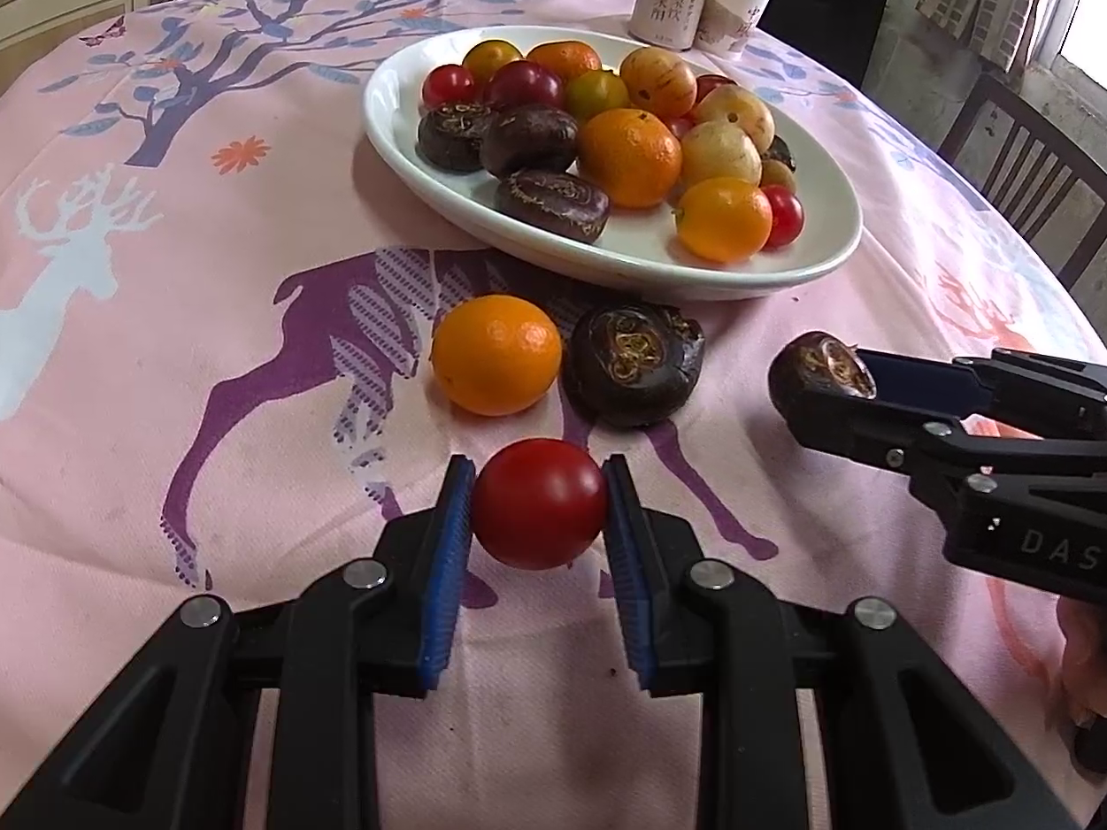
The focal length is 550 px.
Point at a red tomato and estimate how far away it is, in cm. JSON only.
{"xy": [540, 504], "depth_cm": 10.5}
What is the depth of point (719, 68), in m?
0.441
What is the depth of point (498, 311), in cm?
15.1
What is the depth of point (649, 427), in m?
0.170
